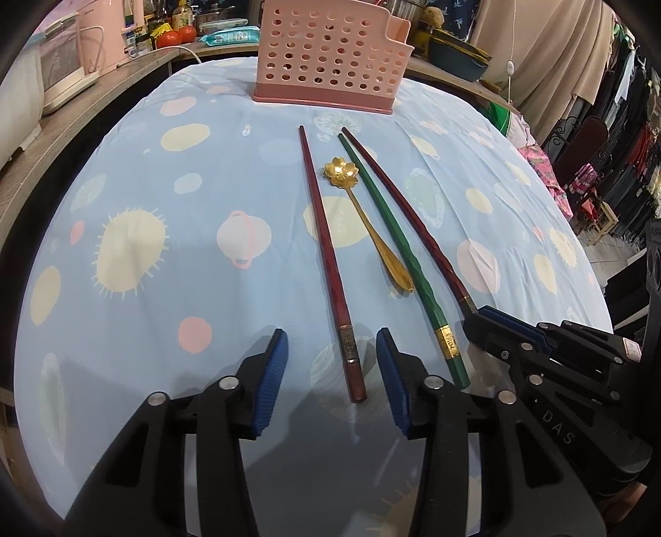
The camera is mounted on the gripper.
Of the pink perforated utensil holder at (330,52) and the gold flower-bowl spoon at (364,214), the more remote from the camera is the pink perforated utensil holder.
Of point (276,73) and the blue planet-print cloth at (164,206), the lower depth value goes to the blue planet-print cloth at (164,206).
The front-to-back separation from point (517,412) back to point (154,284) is 6.8 centimeters.
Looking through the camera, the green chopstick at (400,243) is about 16.5 centimeters away.
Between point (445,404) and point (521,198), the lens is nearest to point (445,404).
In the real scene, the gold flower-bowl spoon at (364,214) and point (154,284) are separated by 14.5 centimeters, point to point.
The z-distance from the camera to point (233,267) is 13.7 centimeters.
